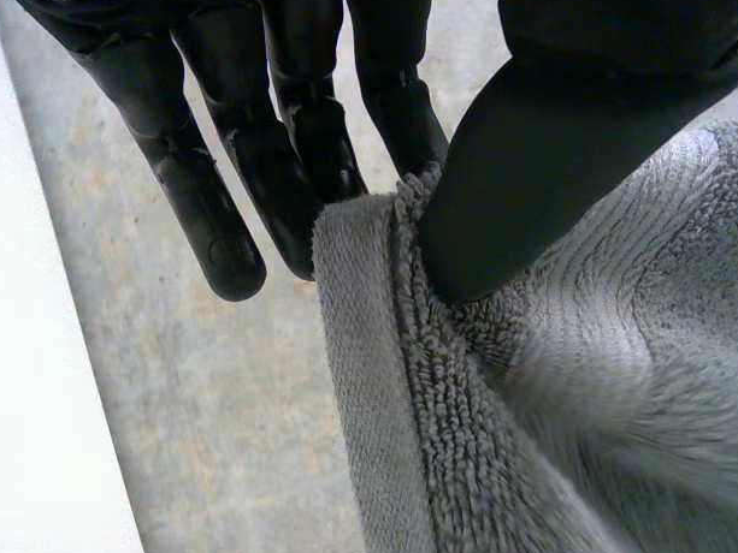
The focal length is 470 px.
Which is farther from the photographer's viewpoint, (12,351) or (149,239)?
(149,239)

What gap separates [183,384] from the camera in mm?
671

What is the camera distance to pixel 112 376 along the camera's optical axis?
0.662m

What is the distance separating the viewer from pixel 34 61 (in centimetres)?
69.1

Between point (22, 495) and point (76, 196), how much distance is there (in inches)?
16.03

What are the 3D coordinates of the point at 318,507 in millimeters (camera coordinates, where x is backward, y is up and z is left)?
(-675, -335, 73)

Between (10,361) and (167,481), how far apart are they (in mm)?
275

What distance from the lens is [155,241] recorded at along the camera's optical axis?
685 mm

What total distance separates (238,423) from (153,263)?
0.858ft

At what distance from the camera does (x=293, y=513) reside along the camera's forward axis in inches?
26.39

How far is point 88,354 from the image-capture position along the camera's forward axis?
659 millimetres

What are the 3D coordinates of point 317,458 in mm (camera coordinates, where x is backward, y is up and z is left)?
(-681, -265, 75)

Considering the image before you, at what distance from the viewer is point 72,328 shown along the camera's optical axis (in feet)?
2.091

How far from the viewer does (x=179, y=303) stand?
2.232 ft

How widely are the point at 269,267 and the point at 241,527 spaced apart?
37.3cm

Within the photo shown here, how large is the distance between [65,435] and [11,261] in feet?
0.701

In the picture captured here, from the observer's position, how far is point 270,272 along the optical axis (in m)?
0.698

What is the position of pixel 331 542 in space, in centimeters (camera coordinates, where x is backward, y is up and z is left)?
(-67.2, -38.5, 5.4)

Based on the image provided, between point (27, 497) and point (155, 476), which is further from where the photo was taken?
point (155, 476)

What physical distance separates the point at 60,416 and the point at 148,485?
0.172 metres

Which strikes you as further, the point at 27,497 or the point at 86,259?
the point at 86,259
